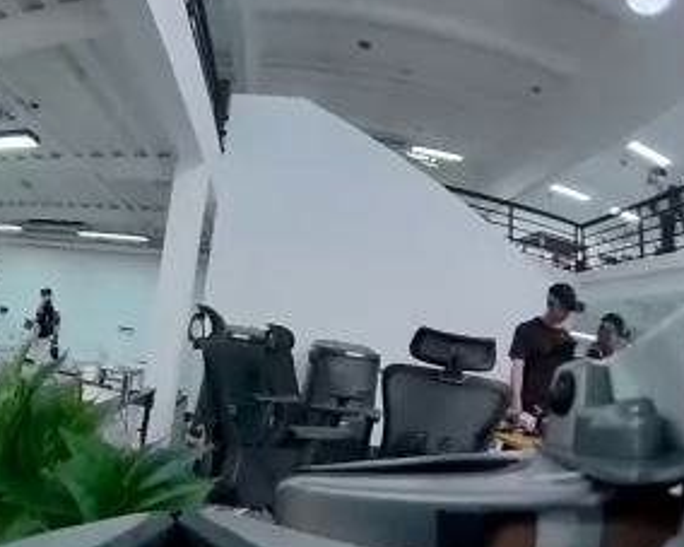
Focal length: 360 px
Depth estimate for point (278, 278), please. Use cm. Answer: around 359.3 cm
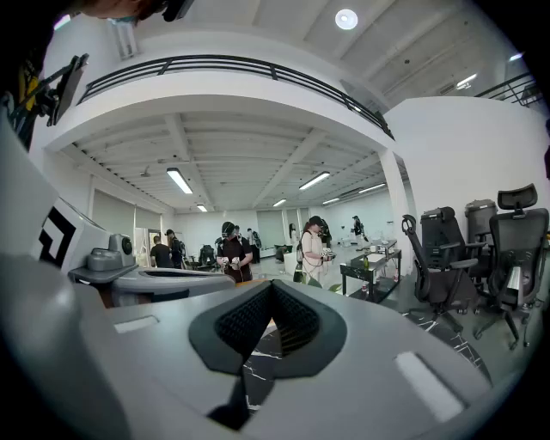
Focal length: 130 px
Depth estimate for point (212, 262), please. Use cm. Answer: around 507.5 cm
